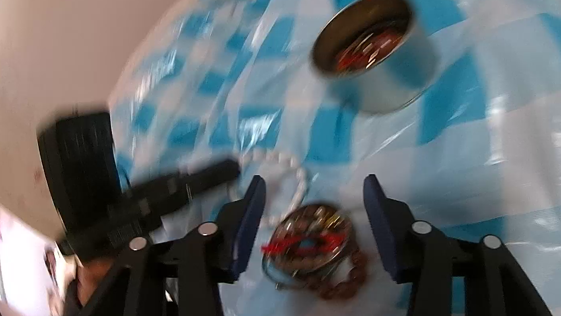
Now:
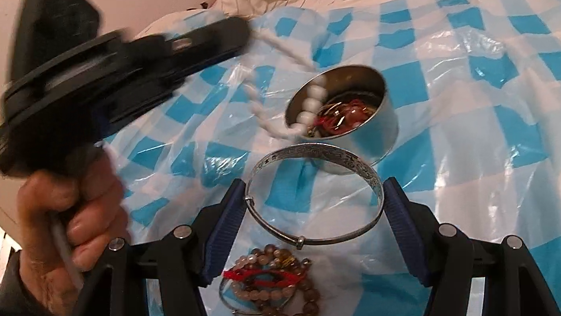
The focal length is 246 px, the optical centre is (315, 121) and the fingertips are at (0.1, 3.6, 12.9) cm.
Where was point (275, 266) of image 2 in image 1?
[316, 229]
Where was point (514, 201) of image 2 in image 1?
out of view
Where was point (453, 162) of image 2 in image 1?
[504, 83]
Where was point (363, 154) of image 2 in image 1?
[401, 89]
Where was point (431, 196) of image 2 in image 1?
[484, 127]
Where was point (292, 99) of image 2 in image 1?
[315, 43]
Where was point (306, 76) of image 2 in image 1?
[327, 19]
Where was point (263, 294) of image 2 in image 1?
[306, 262]
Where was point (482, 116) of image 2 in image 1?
[527, 27]
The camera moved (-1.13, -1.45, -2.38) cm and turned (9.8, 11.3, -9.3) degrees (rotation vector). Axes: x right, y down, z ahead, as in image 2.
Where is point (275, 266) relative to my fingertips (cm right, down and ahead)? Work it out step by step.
Same point in image 1: (316, 229)
Lens distortion: too large to triangulate
Estimated depth: about 16.7 cm
Right of the camera: about -3.2 cm
Down from the camera: about 11.3 cm
From the fingertips = (right, down, depth) - fingertips = (-3.2, 11.3, 16.7) - (0.1, 3.6, 12.9) = (-3.3, 7.7, 3.8) cm
Between the fingers? no
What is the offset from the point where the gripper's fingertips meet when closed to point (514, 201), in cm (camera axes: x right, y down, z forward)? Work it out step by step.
Same point in image 1: out of view, so can't triangulate
Estimated depth: about 11.4 cm
Right of the camera: about 12.9 cm
Down from the camera: about 5.2 cm
From the fingertips = (right, down, depth) - fingertips = (12.9, 5.2, 11.4) - (0.1, 3.6, 12.9) = (12.8, 1.6, -1.5) cm
Between the fingers? no
